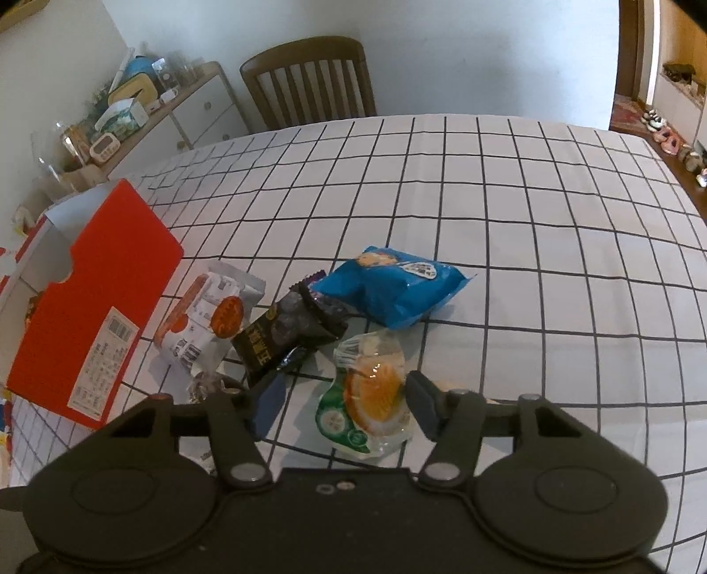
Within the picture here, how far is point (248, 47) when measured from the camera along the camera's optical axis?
78.2cm

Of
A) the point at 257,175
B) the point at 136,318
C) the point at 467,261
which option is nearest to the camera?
the point at 467,261

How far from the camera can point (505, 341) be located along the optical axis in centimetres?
18.1

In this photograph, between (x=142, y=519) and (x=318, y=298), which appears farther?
(x=318, y=298)

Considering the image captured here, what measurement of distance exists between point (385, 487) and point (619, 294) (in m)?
0.220

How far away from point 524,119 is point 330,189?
0.246 meters

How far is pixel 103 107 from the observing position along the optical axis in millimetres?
647

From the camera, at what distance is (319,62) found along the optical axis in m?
0.781

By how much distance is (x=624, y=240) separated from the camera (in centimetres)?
18.9

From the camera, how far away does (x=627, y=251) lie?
184mm

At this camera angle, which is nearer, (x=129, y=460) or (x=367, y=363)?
(x=129, y=460)

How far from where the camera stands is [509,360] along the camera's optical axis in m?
0.174

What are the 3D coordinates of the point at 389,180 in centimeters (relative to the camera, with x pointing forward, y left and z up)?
(28.7, -3.9, 11.0)

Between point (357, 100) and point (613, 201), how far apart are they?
32.25 inches

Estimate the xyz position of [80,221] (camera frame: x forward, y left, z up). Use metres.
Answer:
(0.314, 0.348, 0.104)

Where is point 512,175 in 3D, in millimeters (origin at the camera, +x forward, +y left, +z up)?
(254, -149, 114)

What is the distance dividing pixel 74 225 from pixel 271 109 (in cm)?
83.7

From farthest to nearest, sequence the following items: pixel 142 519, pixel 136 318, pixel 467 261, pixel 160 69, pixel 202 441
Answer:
pixel 160 69
pixel 136 318
pixel 467 261
pixel 202 441
pixel 142 519

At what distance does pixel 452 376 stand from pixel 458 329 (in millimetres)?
31

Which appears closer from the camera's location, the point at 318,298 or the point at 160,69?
the point at 318,298

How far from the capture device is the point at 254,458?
60 millimetres

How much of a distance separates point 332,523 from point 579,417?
0.167m

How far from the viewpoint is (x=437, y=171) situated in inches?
10.97
